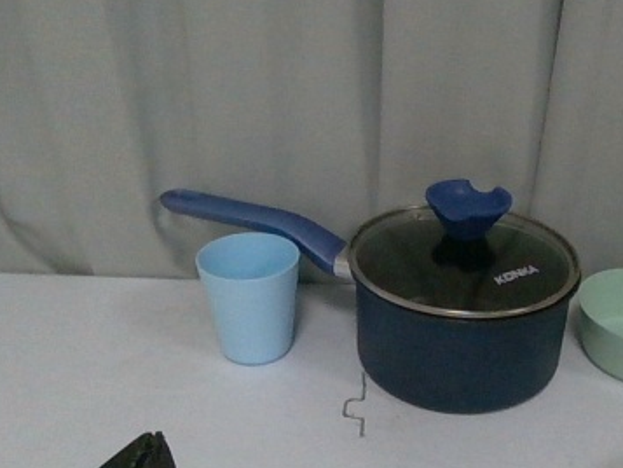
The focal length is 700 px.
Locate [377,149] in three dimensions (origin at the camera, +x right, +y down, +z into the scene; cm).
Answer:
(5.4, -6.7, 56.5)

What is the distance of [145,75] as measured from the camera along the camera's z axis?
55.8cm

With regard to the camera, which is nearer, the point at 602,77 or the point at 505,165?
the point at 602,77

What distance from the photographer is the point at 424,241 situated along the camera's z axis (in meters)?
0.524

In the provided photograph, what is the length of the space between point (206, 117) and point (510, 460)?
341 mm

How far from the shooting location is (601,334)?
509mm

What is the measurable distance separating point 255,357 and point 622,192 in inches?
12.83

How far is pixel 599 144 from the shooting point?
0.534 metres

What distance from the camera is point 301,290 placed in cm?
64.9

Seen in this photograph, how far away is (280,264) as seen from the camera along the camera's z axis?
55.4 cm

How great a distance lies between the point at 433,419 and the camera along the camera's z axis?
0.485m

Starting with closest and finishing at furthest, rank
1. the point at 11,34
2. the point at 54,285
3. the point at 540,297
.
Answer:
the point at 540,297, the point at 11,34, the point at 54,285

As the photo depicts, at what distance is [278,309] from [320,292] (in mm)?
120

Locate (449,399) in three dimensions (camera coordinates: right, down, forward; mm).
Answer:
(98, 117, 480)

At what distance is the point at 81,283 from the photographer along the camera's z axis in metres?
0.670

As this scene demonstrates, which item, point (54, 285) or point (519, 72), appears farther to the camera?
point (54, 285)

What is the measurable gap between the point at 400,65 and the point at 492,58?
69mm

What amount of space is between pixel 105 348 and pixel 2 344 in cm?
8.7

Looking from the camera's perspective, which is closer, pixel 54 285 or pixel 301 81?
pixel 301 81

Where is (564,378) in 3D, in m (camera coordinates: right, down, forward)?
(0.197, 0.112, 0.519)

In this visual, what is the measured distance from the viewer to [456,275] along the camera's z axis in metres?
0.480

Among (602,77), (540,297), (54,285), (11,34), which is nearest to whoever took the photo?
(540,297)

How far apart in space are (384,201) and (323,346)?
13.0 centimetres
